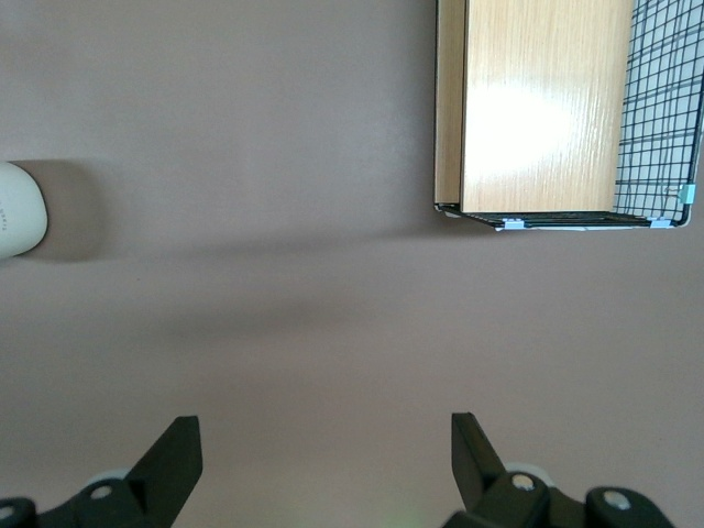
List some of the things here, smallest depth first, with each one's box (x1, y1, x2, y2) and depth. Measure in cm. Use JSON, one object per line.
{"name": "black wire basket", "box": [437, 0, 704, 230], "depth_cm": 37.1}
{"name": "light wooden box", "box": [435, 0, 704, 229], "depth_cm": 41.3}
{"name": "white rounded plastic object", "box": [0, 162, 47, 258], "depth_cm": 52.9}

